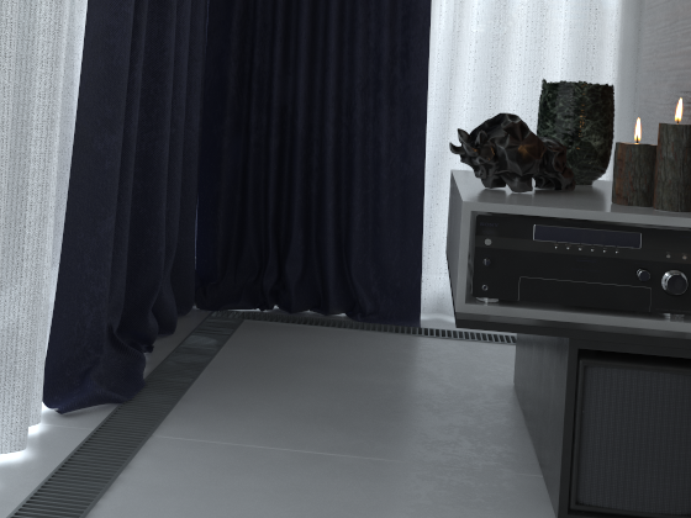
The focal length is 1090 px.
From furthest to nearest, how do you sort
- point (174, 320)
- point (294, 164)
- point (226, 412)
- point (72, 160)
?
point (294, 164), point (174, 320), point (226, 412), point (72, 160)

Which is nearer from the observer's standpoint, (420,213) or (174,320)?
(174,320)

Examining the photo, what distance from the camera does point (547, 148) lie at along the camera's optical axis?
2.12 metres

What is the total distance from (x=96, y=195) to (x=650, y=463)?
117 cm

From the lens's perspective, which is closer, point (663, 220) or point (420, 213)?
point (663, 220)

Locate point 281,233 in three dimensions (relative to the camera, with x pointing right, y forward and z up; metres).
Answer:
(-0.20, 3.37, 0.08)

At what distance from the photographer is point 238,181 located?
3.36 metres

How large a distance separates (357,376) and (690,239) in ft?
3.40

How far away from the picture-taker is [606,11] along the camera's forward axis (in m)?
3.24

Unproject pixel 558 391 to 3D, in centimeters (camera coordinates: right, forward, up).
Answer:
(36, 191, -22)

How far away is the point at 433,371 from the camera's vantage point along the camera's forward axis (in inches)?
109

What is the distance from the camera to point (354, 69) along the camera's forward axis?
3.21 m

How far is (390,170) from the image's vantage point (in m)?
3.28

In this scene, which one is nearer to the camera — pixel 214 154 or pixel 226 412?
pixel 226 412

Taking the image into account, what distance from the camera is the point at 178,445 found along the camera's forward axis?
6.85ft

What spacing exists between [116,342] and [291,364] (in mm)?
437

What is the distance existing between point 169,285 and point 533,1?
54.3 inches

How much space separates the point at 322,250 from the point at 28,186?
1487mm

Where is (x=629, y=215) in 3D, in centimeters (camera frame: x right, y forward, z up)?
(47, 183, 7)

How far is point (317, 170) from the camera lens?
10.9ft

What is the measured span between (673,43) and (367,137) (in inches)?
47.2

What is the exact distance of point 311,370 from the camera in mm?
2695

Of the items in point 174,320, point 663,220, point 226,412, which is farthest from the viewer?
point 174,320
